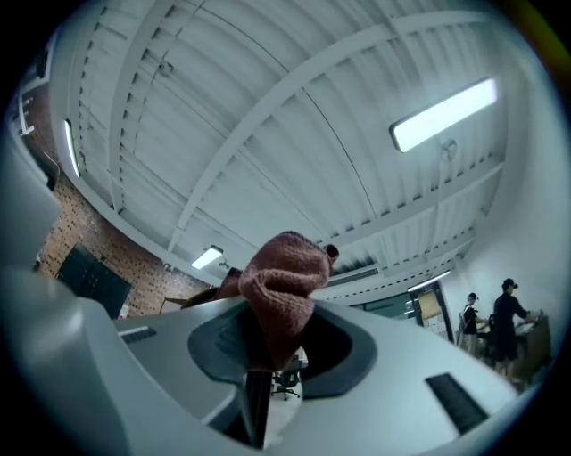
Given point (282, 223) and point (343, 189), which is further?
point (282, 223)

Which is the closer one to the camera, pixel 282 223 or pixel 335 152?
pixel 335 152

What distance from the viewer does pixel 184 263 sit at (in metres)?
2.537

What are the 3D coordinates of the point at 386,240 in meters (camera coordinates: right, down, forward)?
(1.597, 0.220, 1.736)

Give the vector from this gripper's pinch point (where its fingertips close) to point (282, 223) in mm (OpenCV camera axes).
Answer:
(11, -86, 1598)

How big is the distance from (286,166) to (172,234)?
100.02 inches

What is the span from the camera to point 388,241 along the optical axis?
68.76 inches

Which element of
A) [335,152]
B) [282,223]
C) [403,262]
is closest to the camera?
[335,152]

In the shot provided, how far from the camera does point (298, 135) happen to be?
94.4 cm

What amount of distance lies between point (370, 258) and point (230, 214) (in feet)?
7.958

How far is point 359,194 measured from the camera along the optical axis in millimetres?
1265

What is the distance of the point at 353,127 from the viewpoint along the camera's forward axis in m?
0.830

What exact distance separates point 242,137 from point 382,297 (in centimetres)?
505.0

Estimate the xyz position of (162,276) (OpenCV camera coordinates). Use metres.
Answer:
(-2.404, 1.013, 2.081)

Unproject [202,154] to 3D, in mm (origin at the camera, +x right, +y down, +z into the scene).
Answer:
(-771, -705, 1107)

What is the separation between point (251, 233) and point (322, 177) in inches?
48.87

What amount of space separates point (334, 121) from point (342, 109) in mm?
113

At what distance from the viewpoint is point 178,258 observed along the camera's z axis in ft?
8.134

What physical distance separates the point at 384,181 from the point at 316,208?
2.525 feet

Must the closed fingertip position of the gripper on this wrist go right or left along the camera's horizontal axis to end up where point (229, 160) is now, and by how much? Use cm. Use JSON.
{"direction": "left", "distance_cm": 48.4}

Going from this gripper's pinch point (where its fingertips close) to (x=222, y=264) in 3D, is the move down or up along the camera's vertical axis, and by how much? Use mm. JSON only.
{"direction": "down", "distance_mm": 569}

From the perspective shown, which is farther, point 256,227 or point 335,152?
point 256,227

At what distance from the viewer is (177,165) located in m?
1.189

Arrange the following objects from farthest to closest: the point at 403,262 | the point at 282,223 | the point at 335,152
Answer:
the point at 403,262
the point at 282,223
the point at 335,152

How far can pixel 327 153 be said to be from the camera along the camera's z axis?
3.345 feet

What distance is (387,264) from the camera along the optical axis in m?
2.246

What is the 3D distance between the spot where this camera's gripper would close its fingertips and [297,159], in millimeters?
1183
